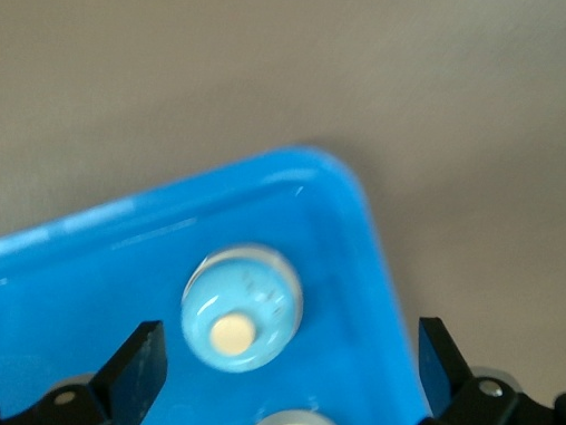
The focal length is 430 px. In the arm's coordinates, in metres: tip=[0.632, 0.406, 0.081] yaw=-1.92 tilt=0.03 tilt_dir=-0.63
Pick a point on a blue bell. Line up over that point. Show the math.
Blue bell: at (240, 310)
Going straight down, the gripper lands at: (298, 265)
Gap right in the picture ≈ -0.027 m
Gap up in the picture ≈ -0.011 m
Picture right, in the arm's axes = (cos(yaw), sin(yaw)) = (cos(-1.92), sin(-1.92)) = (-0.342, -0.940)
Picture up, in the arm's axes = (-sin(yaw), cos(yaw)) = (0.940, -0.342)
Move = gap right × picture right + gap up × picture up = -0.027 × (-0.342, -0.940) + (-0.011) × (0.940, -0.342) = (-0.001, 0.029) m
Target = tip + move = (0.632, 0.406) + (-0.001, 0.029) = (0.631, 0.435) m
Length of the move = √((-0.001)² + 0.029²) = 0.029 m
Lined up already (within 0.02 m)? 0.029 ≥ 0.02, so no
